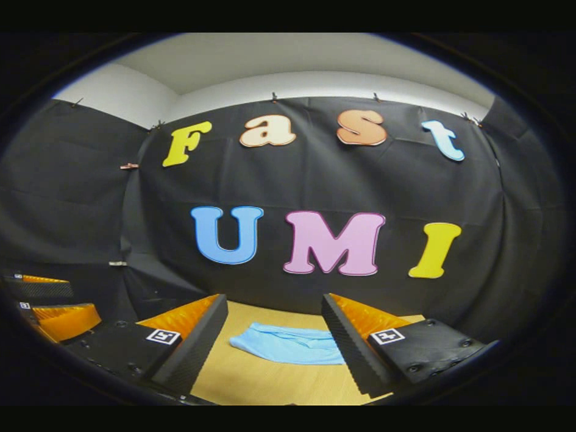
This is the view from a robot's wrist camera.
The spot at pixel [394, 212] lies at roughly 63.8 cm from the camera.
From where the picture was taken, the spot at pixel [272, 112] is about 74.6 cm away.
The camera is separated from the spot at pixel [364, 256] by 67.2 cm.
